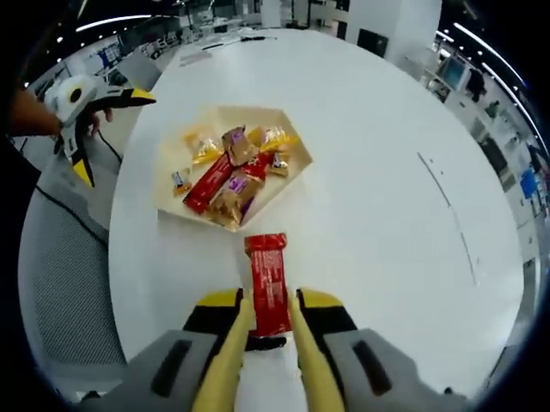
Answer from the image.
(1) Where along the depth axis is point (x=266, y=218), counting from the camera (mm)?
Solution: roughly 209 mm
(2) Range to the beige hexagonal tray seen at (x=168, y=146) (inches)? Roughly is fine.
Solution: roughly 9 in
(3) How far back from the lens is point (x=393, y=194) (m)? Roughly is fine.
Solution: roughly 0.22 m
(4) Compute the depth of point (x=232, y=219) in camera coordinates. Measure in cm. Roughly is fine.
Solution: roughly 17 cm
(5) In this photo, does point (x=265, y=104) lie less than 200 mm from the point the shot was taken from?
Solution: no
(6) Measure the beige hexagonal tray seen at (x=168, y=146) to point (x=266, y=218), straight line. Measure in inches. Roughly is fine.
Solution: roughly 7 in
